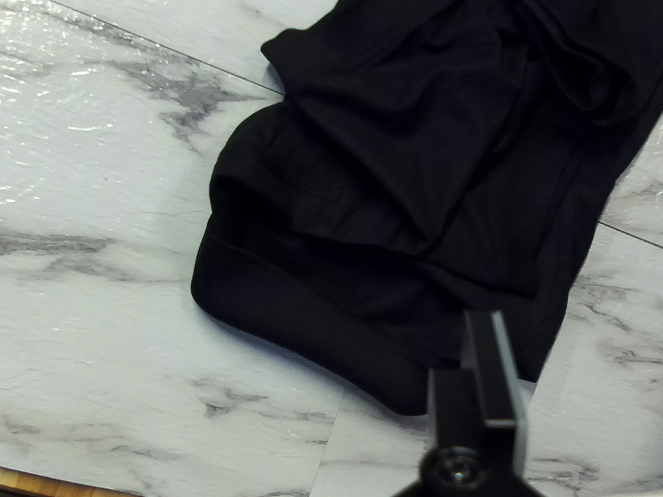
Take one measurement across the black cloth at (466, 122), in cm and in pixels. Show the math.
True size ≈ 23.5 cm
Edge pixels: (291, 29), (606, 197)
Size in the image = √((606 - 291)² + (197 - 29)²) = 357 px
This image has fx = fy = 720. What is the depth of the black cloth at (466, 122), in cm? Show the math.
Distance = focal length · true size / size in the image = 720 · 23.5 / 357 = 47.4 cm
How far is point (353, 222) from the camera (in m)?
0.451
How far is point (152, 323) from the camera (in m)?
0.449
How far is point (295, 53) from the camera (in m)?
0.440
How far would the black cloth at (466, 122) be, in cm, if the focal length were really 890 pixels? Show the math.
Distance = focal length · true size / size in the image = 890 · 23.5 / 357 = 58.6 cm
